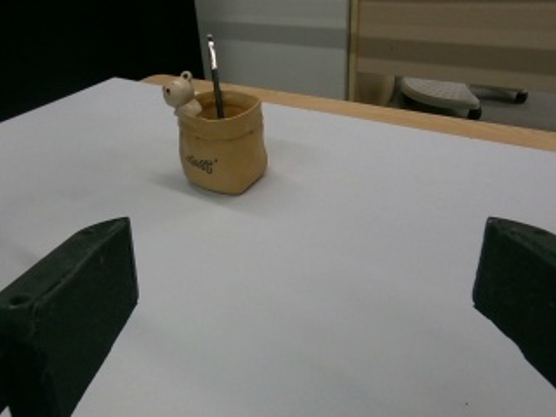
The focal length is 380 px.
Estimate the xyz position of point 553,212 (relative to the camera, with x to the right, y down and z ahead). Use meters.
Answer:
(0.220, 0.003, 0.304)

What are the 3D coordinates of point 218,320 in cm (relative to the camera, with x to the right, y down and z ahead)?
(-3.8, 7.2, 24.1)

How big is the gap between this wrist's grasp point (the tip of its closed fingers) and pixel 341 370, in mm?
131

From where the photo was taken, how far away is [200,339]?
0.757 ft

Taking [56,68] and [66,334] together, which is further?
[56,68]

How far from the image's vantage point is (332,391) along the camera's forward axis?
20.0cm

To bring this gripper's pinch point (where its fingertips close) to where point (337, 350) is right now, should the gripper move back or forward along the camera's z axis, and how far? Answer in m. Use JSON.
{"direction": "forward", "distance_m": 0.107}

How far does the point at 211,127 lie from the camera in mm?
313

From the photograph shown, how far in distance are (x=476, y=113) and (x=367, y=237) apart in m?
1.79

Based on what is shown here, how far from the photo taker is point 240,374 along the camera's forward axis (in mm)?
211

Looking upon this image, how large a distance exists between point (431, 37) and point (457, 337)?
137.9 cm

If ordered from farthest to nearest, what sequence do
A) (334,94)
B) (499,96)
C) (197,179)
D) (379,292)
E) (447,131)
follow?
1. (499,96)
2. (334,94)
3. (447,131)
4. (197,179)
5. (379,292)

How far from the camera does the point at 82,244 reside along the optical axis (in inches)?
2.84

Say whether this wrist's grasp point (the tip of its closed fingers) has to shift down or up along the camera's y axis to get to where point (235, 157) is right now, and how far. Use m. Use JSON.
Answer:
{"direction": "up", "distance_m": 0.051}

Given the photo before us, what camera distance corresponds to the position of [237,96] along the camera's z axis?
35.7cm

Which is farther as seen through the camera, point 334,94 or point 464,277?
point 334,94

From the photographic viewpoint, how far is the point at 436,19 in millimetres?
1297

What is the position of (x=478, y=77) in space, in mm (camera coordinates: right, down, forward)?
(701, -460, 1327)

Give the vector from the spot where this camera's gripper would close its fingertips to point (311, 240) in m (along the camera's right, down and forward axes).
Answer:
(0.020, 0.019, 0.184)

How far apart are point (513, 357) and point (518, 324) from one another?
0.15 m

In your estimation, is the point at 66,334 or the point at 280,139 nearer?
the point at 66,334

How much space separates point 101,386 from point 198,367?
0.180 ft

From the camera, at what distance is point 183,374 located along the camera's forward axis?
8.38 inches

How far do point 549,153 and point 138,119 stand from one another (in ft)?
1.61

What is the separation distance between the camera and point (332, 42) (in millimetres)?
1490

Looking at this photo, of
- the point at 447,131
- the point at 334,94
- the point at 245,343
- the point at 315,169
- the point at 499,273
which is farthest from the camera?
the point at 334,94

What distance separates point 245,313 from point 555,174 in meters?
0.31
